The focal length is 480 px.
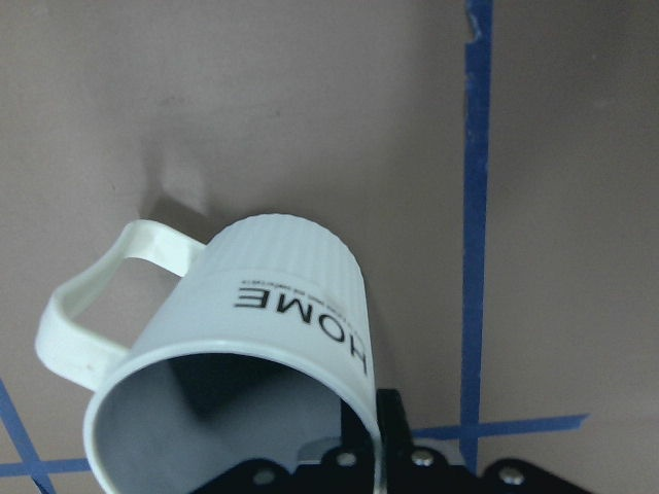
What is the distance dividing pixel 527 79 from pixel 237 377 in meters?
0.174

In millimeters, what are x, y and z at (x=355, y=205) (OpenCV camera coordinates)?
(11, -20, 217)

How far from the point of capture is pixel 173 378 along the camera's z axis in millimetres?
174

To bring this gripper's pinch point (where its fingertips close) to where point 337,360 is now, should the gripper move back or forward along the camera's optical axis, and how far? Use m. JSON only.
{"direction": "back", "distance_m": 0.033}

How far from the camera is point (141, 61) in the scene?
7.59 inches

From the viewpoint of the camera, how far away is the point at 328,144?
0.206 m

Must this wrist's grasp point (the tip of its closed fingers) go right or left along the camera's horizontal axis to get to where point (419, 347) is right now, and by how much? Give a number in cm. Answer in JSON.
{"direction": "right", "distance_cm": 3.2}

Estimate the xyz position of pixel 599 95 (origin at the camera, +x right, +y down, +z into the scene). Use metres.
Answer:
(0.112, -0.065, 0.200)

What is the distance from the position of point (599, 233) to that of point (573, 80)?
72 mm

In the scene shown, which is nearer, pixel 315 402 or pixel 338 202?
pixel 315 402

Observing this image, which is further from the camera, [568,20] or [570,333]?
[570,333]

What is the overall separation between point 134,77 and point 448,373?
0.204m

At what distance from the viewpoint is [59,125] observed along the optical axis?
202 millimetres

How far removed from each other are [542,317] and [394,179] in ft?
0.343

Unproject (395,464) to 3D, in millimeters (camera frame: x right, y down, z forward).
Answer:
(15, 51, 112)

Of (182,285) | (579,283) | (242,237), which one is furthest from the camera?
(579,283)

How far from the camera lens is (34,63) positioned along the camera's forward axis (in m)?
0.193

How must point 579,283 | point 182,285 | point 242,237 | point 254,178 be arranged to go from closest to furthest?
point 182,285 → point 242,237 → point 254,178 → point 579,283

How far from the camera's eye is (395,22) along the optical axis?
0.188m

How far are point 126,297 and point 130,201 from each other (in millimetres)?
50

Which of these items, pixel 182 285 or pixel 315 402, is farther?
pixel 315 402

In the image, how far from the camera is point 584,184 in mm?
214

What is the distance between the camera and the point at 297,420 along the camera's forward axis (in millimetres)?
182

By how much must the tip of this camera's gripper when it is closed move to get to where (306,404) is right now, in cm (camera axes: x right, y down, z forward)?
(-2.3, 0.4, 2.8)

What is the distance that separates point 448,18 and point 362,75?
0.040 metres

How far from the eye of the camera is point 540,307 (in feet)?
0.779

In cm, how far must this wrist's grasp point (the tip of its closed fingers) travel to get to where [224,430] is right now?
5.5
